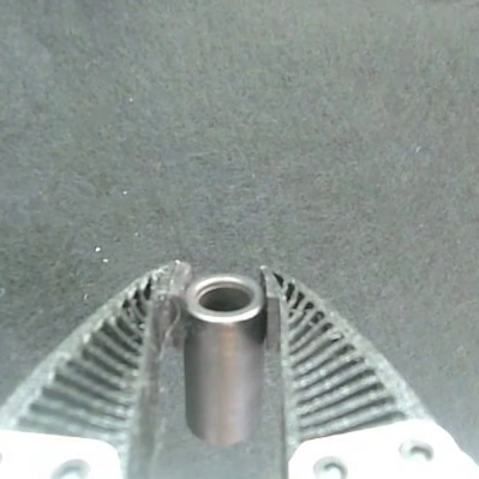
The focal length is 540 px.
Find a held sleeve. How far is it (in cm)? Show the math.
Pixel: (222, 366)
Edge pixels: (224, 274), (224, 445)
Apparent size = 445 - 274 = 171 px
Physical size ≈ 3.9 cm
Distance = focal length * physical size / apparent size = 540 * 3.9 / 171 = 12.3 cm
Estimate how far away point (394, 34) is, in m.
0.274
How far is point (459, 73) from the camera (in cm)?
28.9
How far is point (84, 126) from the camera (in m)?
0.188
